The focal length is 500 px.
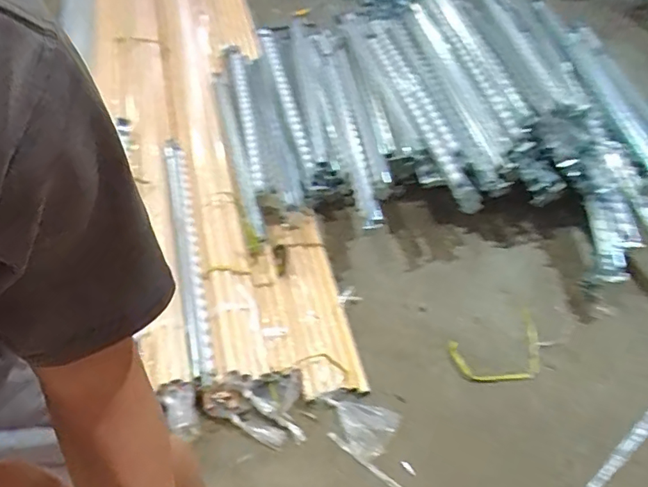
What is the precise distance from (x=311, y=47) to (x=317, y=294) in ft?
4.091

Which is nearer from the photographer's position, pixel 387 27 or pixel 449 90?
pixel 449 90

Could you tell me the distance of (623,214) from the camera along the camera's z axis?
1.443 meters

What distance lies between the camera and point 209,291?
55.22 inches

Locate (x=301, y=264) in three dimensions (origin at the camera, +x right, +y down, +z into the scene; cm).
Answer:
(-6.7, 6.5, 152.4)

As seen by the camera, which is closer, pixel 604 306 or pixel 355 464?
pixel 355 464

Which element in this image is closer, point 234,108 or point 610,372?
point 610,372

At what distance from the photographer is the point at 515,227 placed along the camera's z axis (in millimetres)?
1655

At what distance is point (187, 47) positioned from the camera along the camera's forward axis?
2324 mm

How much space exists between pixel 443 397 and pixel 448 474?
0.189 meters

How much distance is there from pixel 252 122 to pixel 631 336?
1404 millimetres

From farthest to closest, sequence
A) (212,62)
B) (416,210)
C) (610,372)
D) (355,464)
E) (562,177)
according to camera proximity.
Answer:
(212,62), (416,210), (562,177), (610,372), (355,464)

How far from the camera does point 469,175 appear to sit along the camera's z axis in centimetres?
151.2

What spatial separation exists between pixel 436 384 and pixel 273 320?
47.9cm

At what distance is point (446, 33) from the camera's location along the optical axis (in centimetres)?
203.8

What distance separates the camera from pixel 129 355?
1.233 feet

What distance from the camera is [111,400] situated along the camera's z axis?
14.98 inches

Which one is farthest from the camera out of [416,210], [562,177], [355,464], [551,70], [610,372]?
[551,70]

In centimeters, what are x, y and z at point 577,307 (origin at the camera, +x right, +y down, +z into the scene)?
(74.4, 18.9, 147.1)

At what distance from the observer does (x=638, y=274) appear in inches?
57.77

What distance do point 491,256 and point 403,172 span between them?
39.9 cm

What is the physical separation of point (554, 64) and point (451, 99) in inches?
17.11

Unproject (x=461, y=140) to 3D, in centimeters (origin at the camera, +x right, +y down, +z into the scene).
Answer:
(42.8, -31.9, 155.7)
